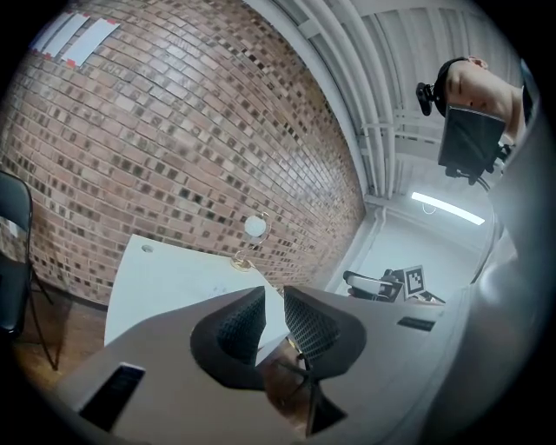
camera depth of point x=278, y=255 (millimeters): 1301
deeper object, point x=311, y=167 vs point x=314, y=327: point x=311, y=167
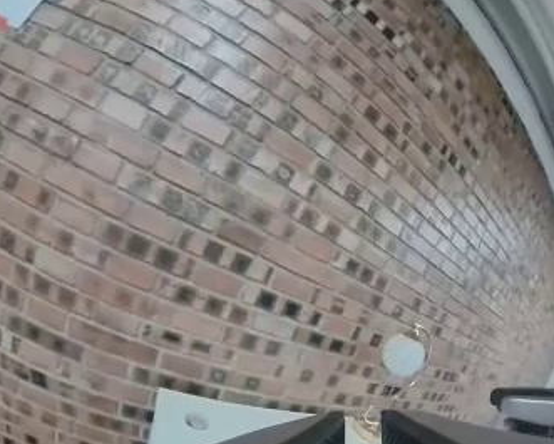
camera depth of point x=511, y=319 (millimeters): 1001
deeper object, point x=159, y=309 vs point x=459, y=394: point x=459, y=394
